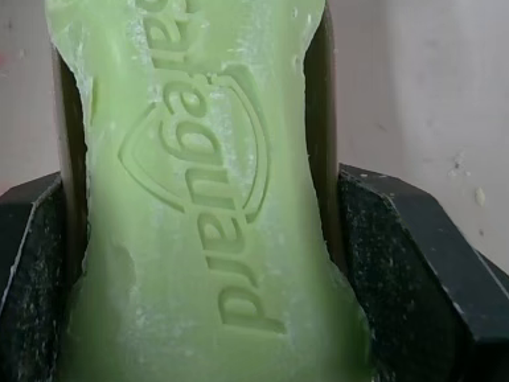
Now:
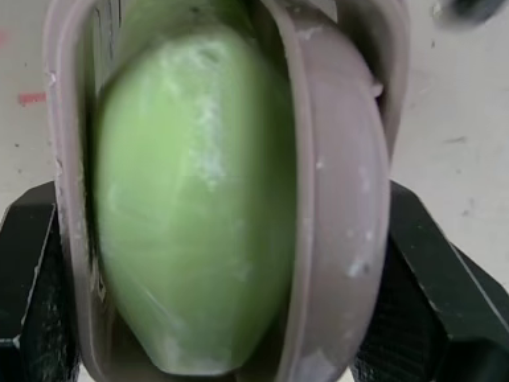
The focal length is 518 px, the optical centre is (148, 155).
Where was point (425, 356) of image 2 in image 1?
on the gripper
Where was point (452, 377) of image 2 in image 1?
on the gripper
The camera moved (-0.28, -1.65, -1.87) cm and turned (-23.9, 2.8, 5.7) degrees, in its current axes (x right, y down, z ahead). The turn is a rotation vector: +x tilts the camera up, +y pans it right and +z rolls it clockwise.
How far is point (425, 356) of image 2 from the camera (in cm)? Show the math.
Match in image 1: it moves with the camera, so can't triangulate
Estimated depth ≈ 5.9 cm
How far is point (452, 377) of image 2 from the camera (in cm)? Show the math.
Match in image 1: it moves with the camera, so can't triangulate
Estimated depth ≈ 5.7 cm
